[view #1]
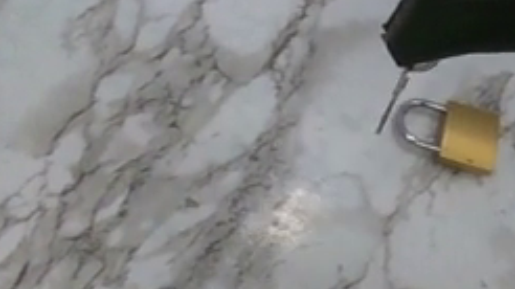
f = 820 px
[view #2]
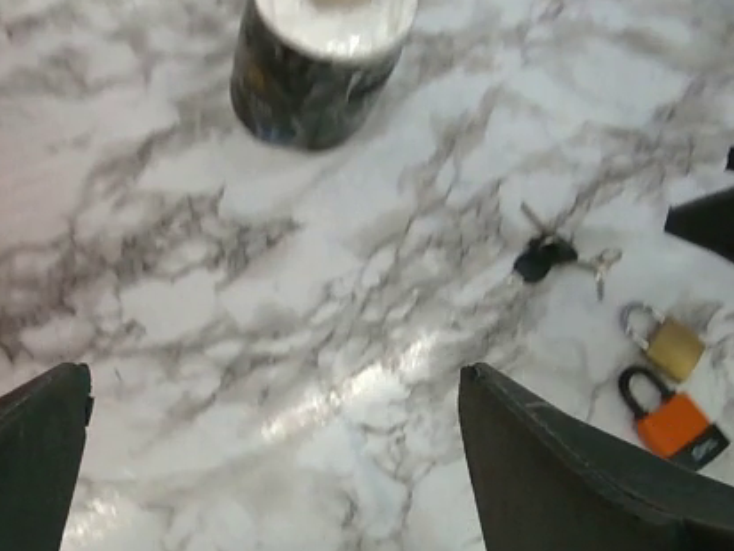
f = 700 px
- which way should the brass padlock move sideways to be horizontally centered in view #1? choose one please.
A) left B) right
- A
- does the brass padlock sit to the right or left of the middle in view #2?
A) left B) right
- B
